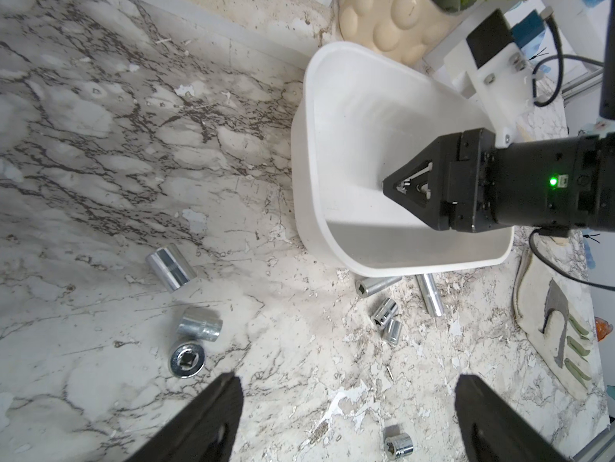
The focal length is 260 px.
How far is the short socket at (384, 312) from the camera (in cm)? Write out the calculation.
True span ≈ 2.7 cm
Endpoints: (375, 325), (393, 301)
Apparent span = √((393 − 375)² + (325 − 301)²) = 30 px
Depth = focal length × true span ÷ apparent span = 260 × 2.7 ÷ 30 = 23.4 cm
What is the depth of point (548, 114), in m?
0.571
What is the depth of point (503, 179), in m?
0.171
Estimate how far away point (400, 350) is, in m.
0.267
